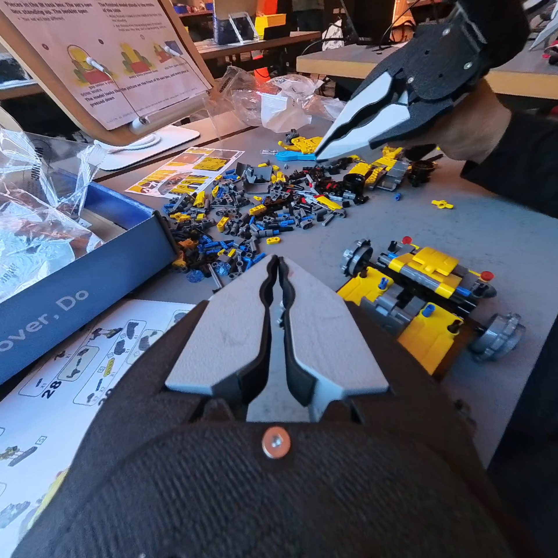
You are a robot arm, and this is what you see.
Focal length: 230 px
Compare the depth of the grey table at (452, 229) and the sticker sheet at (187, 172); which is closer to the camera? Format: JSON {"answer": "grey table"}
Tell me the distance between the surface at (368, 298) and the blue cardboard box at (90, 271). Report lengths in centimeters. Format: JSON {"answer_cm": 21.8}
Could you check which is nearer to the camera, the blue cardboard box at (90, 271) or the surface at (118, 37)? Format: JSON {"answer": "blue cardboard box at (90, 271)"}
What's the camera depth reading for the printed sheet at (121, 60), in centimeters? Format: JSON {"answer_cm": 37.0}
Not the pixel distance, the real one: how far is the surface at (118, 37) from the sticker sheet at (187, 172), in centimeters? Format: JSON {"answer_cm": 21.8}
